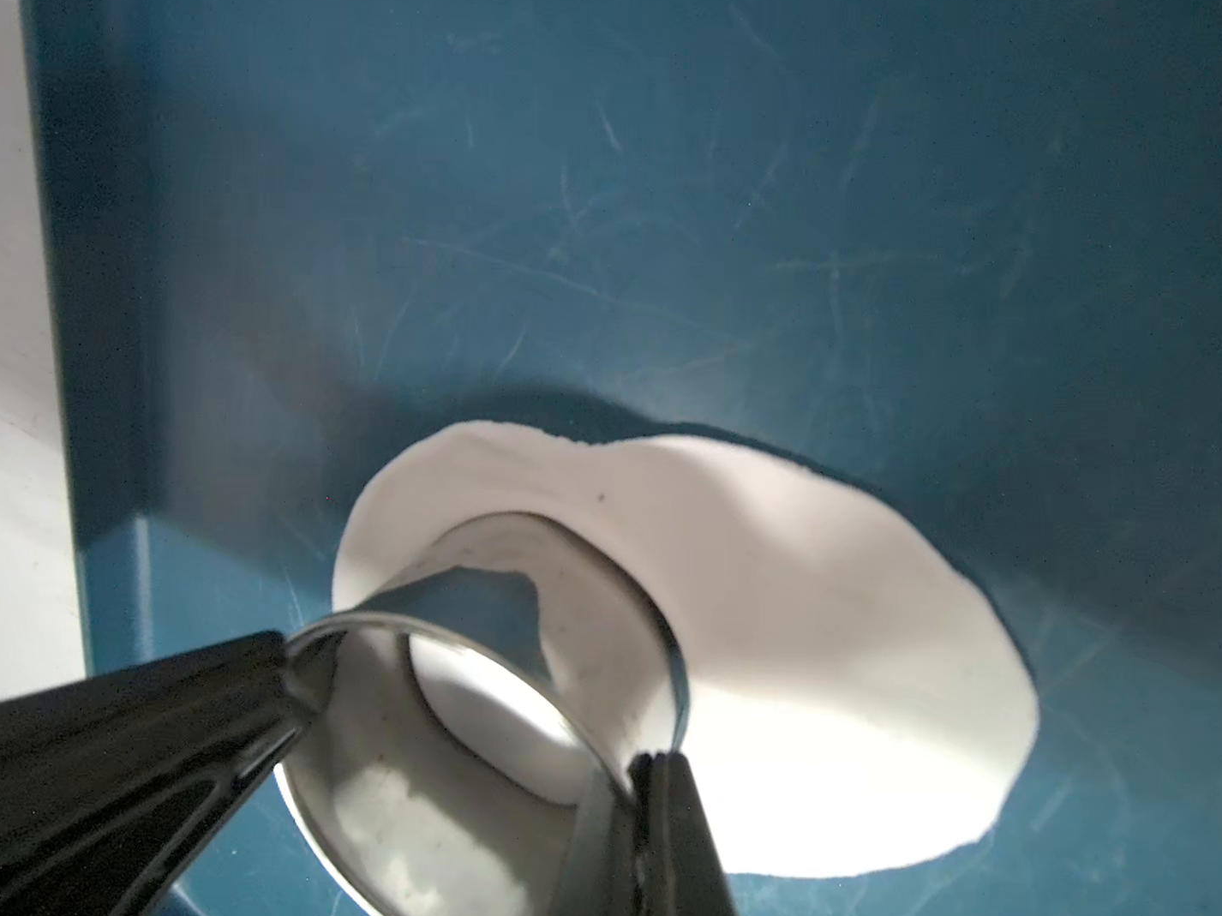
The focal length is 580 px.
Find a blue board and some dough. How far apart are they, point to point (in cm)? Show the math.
Blue board: pixel (1004, 230), depth: about 7.1 cm
Dough: pixel (861, 697), depth: about 9.4 cm
Gap across the image: about 6.4 cm
Depth gap = 9.4 - 7.1 = 2.3 cm
Straight-line distance = sqrt(gap across the image^2 + depth gap^2) = sqrt(6.4^2 + 2.3^2) = 6.8 cm
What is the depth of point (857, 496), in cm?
8.6
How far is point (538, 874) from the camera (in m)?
0.116
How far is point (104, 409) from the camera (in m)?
0.129
